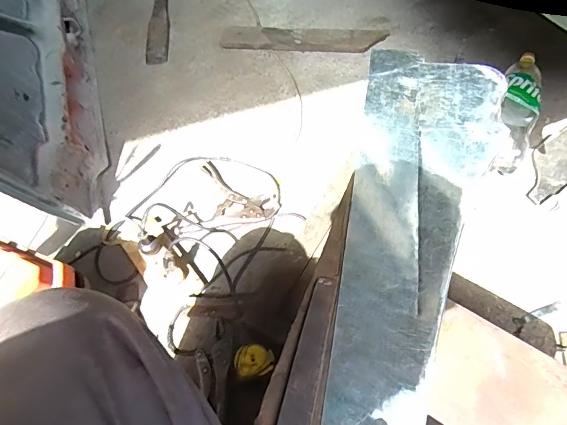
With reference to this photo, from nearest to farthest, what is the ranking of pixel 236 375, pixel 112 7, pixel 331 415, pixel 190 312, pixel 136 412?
pixel 136 412
pixel 331 415
pixel 236 375
pixel 190 312
pixel 112 7

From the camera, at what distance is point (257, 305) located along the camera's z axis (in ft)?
2.430

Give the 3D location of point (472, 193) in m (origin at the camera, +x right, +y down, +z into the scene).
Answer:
(0.384, -0.039, 0.780)

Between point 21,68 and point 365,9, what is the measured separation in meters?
0.887

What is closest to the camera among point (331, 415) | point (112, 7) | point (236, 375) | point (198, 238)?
point (331, 415)

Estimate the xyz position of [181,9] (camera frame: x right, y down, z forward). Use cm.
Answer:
(-30.8, -62.3, 126.3)

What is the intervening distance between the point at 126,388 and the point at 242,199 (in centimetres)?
58.8

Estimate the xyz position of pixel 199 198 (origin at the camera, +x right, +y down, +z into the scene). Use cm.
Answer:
(-18.0, -3.0, 89.4)

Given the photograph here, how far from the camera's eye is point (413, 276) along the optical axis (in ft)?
1.450

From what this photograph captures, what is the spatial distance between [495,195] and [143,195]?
0.751 m

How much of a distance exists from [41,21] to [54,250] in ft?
2.045

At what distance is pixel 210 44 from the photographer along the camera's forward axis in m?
1.162

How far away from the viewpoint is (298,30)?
3.626 ft

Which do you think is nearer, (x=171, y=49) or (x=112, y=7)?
(x=171, y=49)

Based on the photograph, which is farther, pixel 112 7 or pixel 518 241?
pixel 112 7

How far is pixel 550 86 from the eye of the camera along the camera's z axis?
3.005 feet

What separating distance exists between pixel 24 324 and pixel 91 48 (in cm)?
114.0

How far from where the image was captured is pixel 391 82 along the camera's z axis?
588 millimetres

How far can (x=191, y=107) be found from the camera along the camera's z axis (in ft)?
3.418

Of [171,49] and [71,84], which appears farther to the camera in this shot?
[171,49]

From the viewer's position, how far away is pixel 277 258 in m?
0.793

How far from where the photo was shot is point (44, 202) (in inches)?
30.16

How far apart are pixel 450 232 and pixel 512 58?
0.789m
